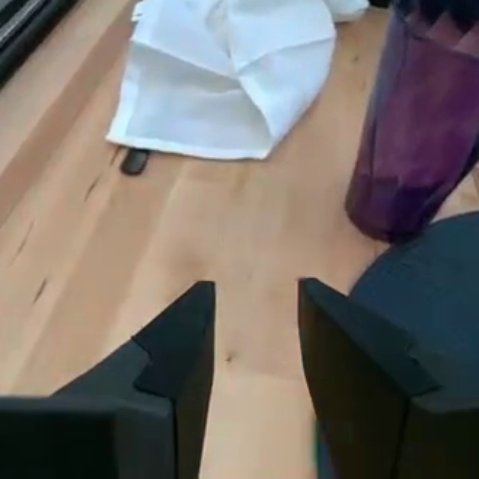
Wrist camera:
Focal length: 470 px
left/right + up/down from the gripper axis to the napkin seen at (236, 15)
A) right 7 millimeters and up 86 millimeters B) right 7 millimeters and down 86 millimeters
A) right 7 millimeters and up 86 millimeters
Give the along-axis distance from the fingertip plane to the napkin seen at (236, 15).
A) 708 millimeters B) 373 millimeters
B) 373 millimeters
